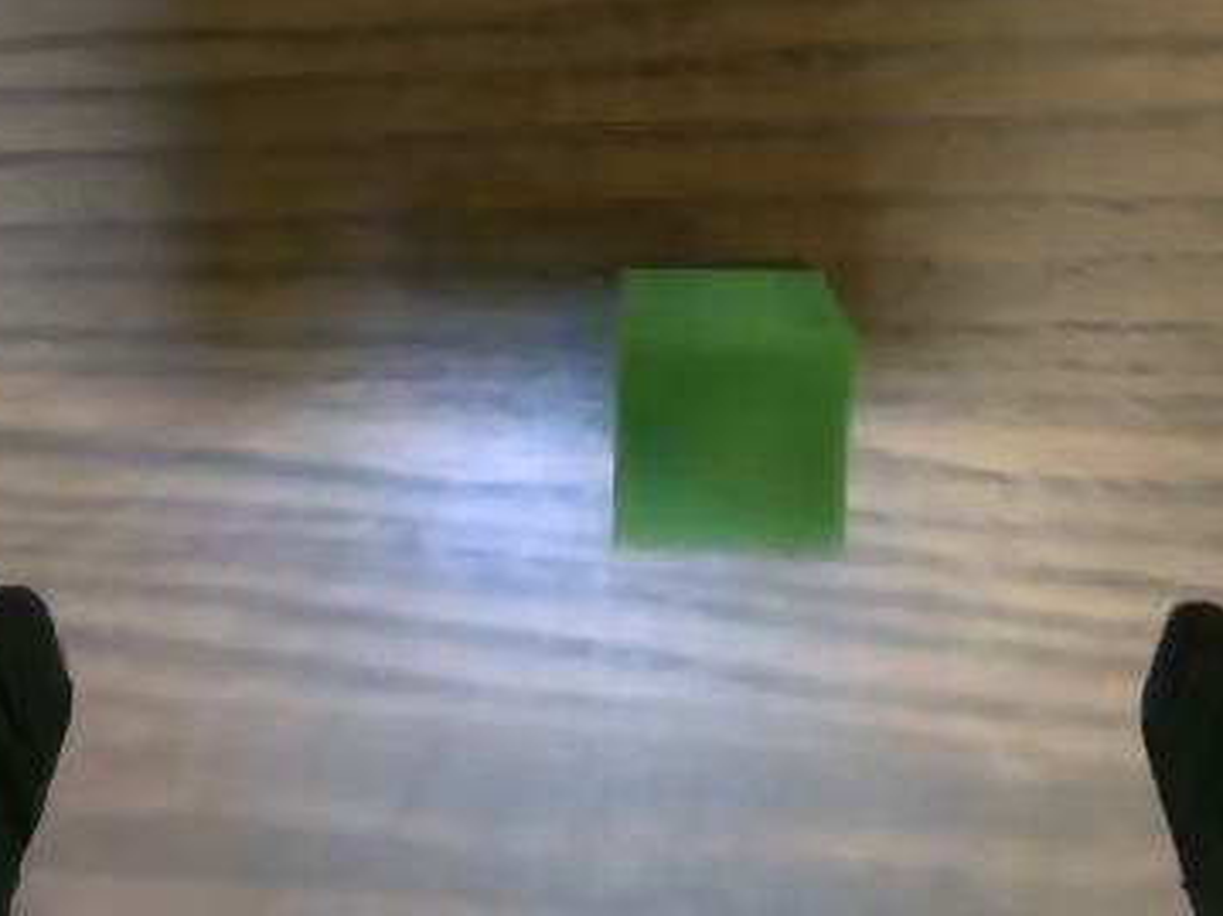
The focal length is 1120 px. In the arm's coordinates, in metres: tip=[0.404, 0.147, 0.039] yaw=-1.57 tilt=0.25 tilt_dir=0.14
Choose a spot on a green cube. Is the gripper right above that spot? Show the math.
Green cube: pixel (730, 413)
Going straight down, the gripper lands at: (612, 517)
Offset right in the image ≈ 0.013 m
Offset up in the image ≈ 0.013 m
Image right, in the arm's axes = (cos(yaw), sin(yaw)) = (cos(-1.57), sin(-1.57)) = (0.001, -1.000)
Image up, in the arm's axes = (-sin(yaw), cos(yaw)) = (1.000, 0.001)
Move = offset right * image right + offset up * image up = 0.013 * (0.001, -1.000) + 0.013 * (1.000, 0.001) = (0.013, -0.013) m
New position = tip + move = (0.404, 0.147) + (0.013, -0.013) = (0.417, 0.134) m
Length of the move = sqrt(0.013^2 + (-0.013)^2) = 0.018 m
Lined up (within 0.02 m)? 0.018 < 0.02, so yes
